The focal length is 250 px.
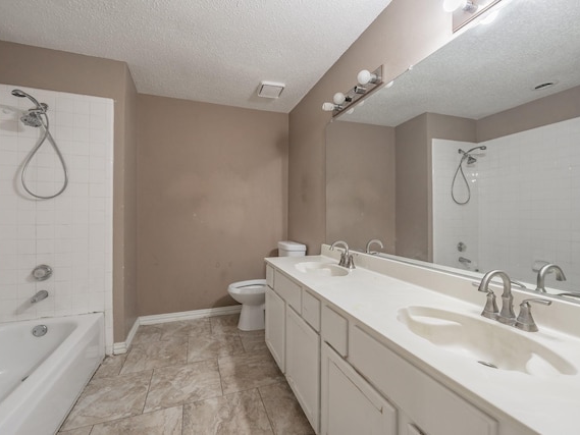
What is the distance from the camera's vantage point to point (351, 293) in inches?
45.6

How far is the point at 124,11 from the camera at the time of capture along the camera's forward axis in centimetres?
151

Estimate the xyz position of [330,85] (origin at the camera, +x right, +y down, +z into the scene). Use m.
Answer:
(0.33, -1.10, 2.10)

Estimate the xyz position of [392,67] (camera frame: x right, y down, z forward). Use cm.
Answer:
(60, -88, 149)

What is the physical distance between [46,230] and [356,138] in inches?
94.6

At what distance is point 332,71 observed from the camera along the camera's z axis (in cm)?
207

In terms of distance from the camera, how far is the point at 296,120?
279 cm

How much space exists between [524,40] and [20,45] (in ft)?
9.77

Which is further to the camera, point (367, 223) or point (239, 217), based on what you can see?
point (239, 217)

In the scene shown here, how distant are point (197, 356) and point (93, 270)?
3.48ft

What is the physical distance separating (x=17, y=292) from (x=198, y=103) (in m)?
2.22

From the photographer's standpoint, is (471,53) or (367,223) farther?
(367,223)

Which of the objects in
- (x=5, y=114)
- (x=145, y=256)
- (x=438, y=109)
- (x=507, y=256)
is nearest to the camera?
(x=507, y=256)

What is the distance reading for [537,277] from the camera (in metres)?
0.90

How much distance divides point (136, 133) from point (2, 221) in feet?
4.00

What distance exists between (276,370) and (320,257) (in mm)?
904

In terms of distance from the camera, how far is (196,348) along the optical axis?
2.07m

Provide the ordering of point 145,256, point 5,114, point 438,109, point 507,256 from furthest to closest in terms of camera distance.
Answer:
point 145,256 > point 5,114 > point 438,109 > point 507,256

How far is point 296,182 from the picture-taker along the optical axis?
2755 millimetres

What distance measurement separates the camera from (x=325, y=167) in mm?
2134

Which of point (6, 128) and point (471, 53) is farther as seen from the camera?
point (6, 128)

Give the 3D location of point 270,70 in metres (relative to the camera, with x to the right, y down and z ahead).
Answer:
(-0.17, -1.25, 2.13)

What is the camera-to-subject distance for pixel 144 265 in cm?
249
